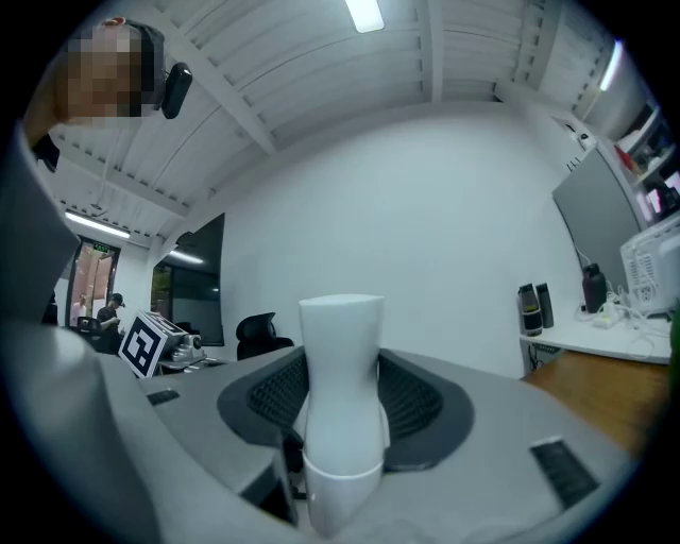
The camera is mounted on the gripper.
1. The bottle near x=341, y=341: more than 20 cm from the lens or not? Answer yes or no.
no
2. Check which of the surface at x=332, y=207 and the surface at x=275, y=150 is farther from the camera. Reply in plain English.
Between the surface at x=332, y=207 and the surface at x=275, y=150, the greater distance from the camera belongs to the surface at x=275, y=150.
3. From this vantage point, how far off is the surface at x=235, y=258 in centimetres? Reply in plain English.
The depth of the surface at x=235, y=258 is 117.8 cm.
